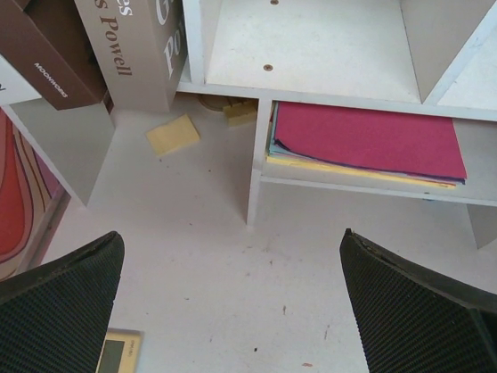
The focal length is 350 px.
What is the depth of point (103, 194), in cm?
51.4
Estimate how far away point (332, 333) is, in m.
0.42
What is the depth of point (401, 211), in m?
0.51
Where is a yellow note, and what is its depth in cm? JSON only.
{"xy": [173, 136], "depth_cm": 56.7}
